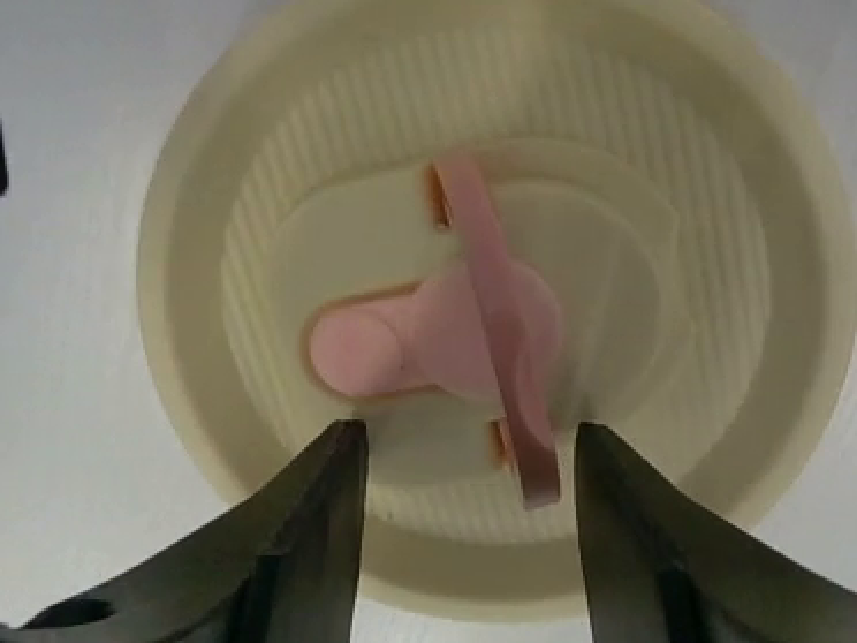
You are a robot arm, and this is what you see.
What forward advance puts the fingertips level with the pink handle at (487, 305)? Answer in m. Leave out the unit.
0.009
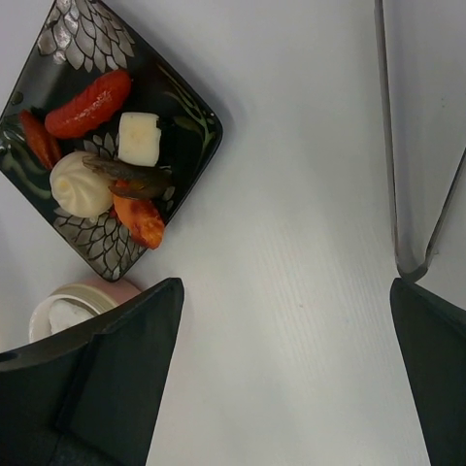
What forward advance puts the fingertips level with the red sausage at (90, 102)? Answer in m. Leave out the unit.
0.201
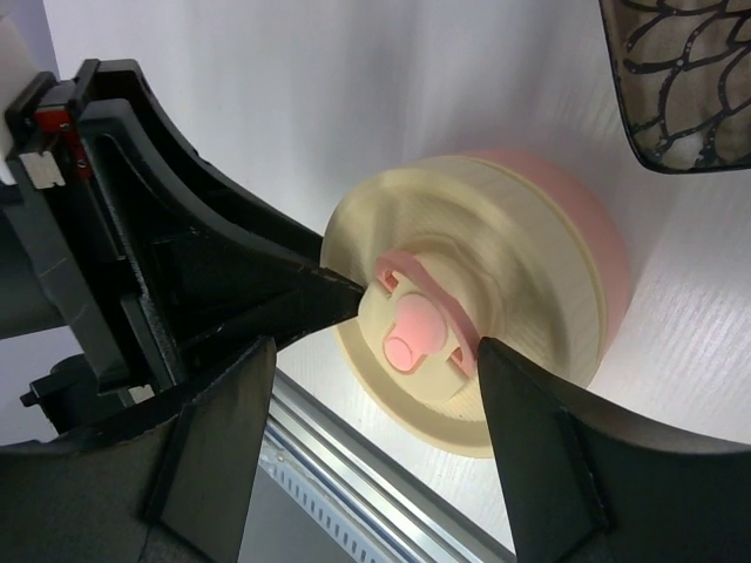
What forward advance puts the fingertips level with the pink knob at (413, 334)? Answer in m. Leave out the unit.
0.018
